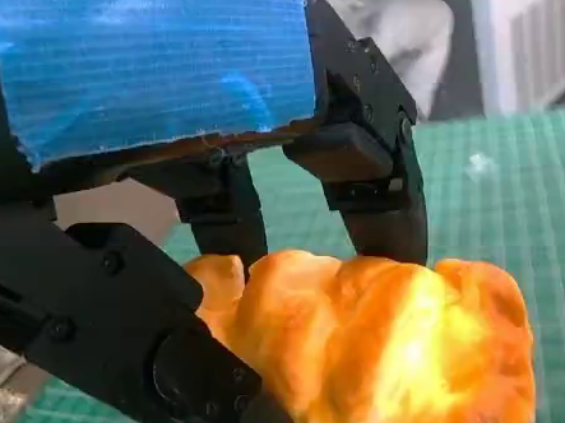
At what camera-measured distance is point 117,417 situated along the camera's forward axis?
0.628ft

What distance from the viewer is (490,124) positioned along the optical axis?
0.974ft

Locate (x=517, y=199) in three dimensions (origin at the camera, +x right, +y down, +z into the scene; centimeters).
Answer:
(11.0, -0.6, 22.9)

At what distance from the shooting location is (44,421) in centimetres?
20.2

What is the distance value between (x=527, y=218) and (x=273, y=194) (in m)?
0.146

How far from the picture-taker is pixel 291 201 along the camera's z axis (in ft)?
0.959

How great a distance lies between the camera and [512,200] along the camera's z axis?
0.229 meters

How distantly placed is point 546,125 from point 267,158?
0.588 feet

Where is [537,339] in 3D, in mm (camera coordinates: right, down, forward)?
(85, 43, 163)

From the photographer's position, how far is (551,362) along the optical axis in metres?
0.154

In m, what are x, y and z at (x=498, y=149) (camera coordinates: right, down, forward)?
(0.118, -0.034, 0.269)

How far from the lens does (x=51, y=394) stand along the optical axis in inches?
8.40

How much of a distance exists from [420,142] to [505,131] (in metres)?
0.049

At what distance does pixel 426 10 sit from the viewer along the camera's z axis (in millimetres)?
1241

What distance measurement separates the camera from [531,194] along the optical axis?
0.750ft
